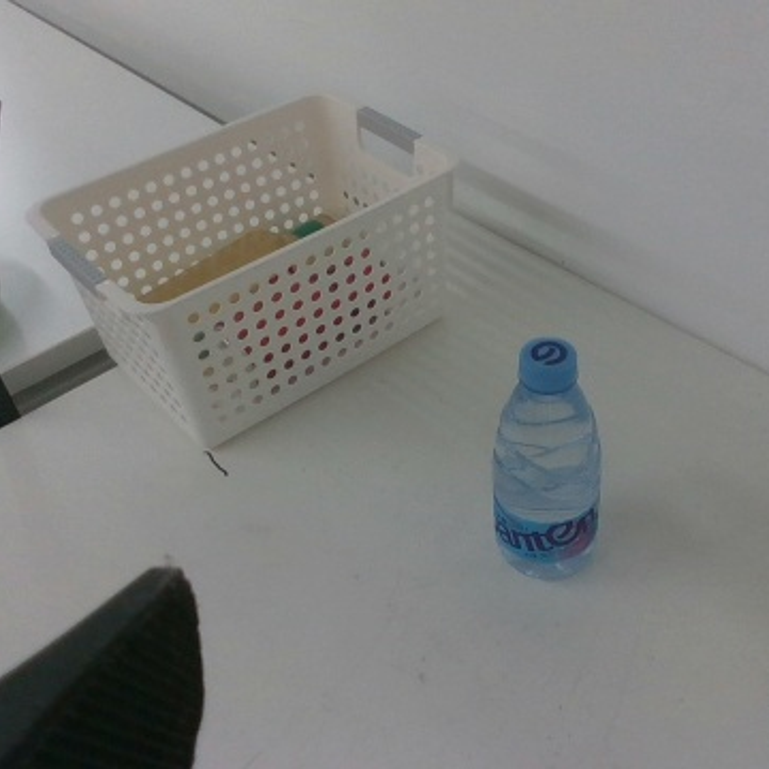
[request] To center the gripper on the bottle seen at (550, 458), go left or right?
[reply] right
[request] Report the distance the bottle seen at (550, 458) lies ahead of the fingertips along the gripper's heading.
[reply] about 379 millimeters
